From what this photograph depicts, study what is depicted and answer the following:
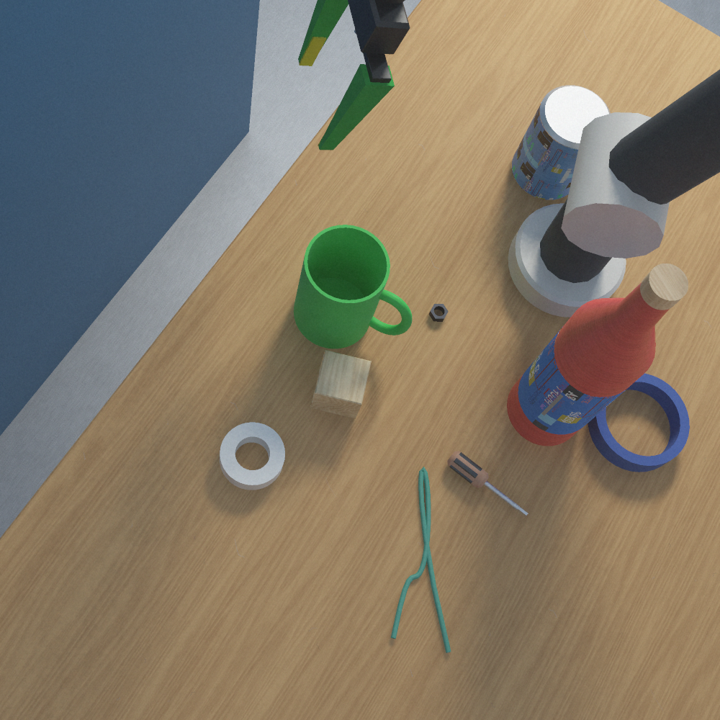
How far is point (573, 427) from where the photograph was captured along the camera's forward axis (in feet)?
3.232

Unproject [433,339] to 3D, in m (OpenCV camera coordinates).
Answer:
(0.073, -0.020, 1.065)

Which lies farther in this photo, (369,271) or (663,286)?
(369,271)

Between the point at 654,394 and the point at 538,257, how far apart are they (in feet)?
0.593

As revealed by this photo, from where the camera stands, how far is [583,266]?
40.76 inches

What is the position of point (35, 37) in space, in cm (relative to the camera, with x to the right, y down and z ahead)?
(-35.3, -35.1, 116.0)

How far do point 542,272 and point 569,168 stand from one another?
110mm

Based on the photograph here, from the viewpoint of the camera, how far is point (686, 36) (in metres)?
1.248

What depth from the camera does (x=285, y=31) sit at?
2157mm

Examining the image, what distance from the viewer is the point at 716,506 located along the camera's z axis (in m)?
1.045

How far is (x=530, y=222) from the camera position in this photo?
108.8 centimetres

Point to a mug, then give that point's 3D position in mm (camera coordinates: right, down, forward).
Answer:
(346, 276), at (-13, -83, 1062)

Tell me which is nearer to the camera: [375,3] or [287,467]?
[375,3]

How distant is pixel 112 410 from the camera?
39.10 inches

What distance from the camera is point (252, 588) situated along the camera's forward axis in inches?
37.56

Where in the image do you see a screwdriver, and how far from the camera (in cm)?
[477, 477], 100.3 cm

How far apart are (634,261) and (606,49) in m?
0.270

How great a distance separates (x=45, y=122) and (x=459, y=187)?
52.4 centimetres

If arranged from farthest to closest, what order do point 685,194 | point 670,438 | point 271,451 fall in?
1. point 685,194
2. point 670,438
3. point 271,451
